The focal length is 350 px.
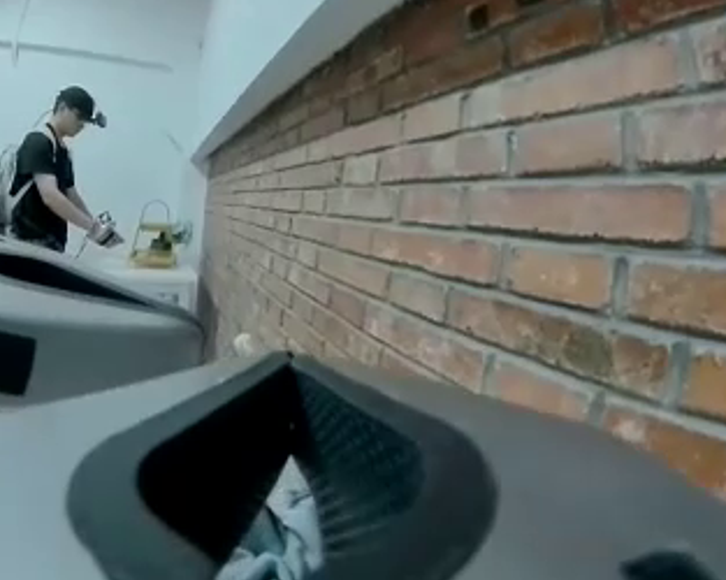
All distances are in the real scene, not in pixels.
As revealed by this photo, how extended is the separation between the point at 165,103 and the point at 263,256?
1917 mm

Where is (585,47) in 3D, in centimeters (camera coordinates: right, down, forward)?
(21.7, -20.4, 25.2)

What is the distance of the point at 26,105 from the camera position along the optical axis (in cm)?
150.4

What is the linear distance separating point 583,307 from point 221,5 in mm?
1991

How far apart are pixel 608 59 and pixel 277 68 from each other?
2.077 ft

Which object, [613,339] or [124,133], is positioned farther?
[124,133]

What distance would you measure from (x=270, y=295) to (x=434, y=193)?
0.667m

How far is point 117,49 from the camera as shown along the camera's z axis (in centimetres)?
171.2

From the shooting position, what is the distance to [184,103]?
2099 mm

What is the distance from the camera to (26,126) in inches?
61.15

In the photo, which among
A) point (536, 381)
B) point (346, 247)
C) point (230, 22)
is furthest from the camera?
point (230, 22)

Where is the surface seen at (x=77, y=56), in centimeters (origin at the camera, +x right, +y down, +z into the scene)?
(-200.7, -154.5, 158.1)

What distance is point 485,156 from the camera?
371mm

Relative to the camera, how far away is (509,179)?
13.75 inches

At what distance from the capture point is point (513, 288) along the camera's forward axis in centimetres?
35.8

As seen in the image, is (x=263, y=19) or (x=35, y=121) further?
(x=35, y=121)

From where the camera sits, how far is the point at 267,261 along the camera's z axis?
1.020 metres
